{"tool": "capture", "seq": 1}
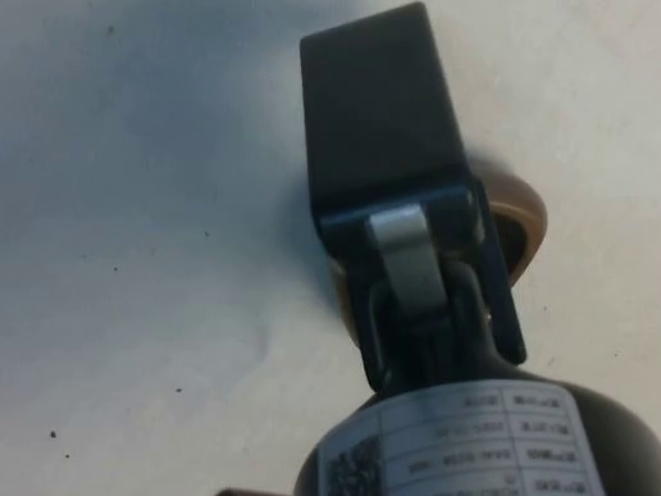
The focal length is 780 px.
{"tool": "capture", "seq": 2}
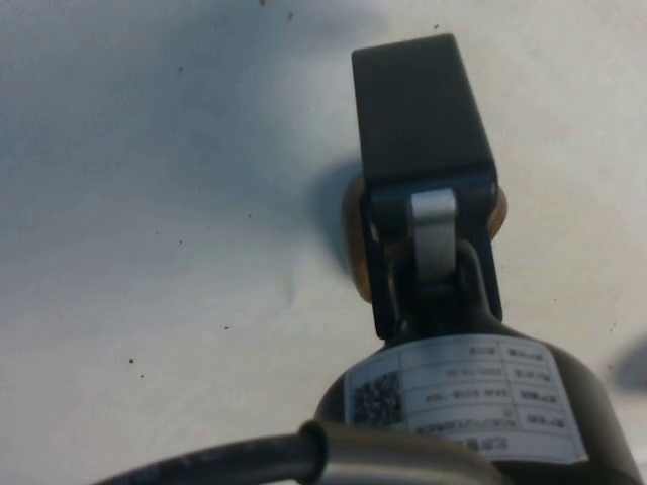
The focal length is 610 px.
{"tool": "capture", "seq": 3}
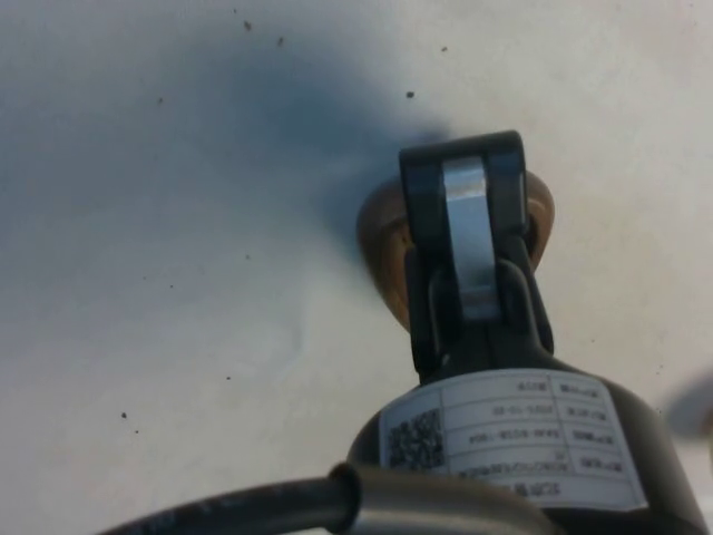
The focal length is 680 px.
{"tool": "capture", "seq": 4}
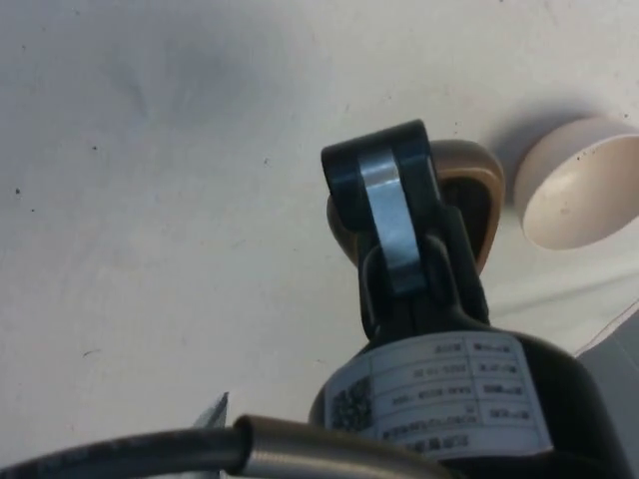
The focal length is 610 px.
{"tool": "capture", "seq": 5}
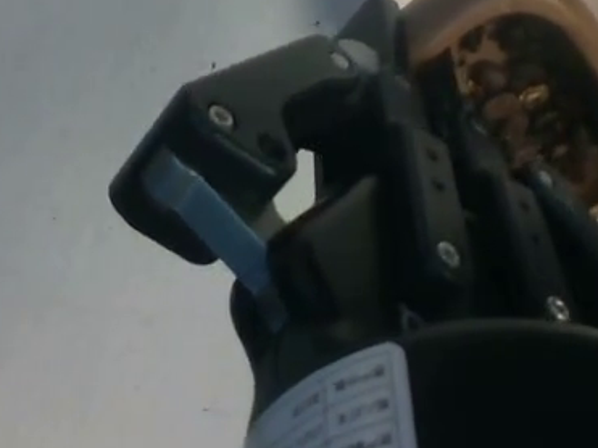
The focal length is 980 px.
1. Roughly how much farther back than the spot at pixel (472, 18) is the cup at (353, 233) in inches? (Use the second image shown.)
Something like 1.9 inches.
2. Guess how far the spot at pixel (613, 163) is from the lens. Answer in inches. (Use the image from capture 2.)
It's 11.7 inches away.
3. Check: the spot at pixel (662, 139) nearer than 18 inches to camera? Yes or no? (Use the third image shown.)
yes
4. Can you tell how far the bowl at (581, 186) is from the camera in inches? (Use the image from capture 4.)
20.7 inches.
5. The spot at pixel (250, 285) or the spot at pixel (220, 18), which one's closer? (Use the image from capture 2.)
Going with the spot at pixel (220, 18).
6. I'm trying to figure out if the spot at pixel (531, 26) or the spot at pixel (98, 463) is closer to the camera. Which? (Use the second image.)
The spot at pixel (531, 26) is closer.
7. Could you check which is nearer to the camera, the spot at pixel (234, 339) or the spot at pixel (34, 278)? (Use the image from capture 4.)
The spot at pixel (34, 278) is closer to the camera.
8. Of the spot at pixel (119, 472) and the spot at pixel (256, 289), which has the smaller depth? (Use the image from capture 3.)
It looks like the spot at pixel (256, 289) is nearer.
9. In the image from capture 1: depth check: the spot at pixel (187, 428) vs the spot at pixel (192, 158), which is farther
I think the spot at pixel (187, 428).
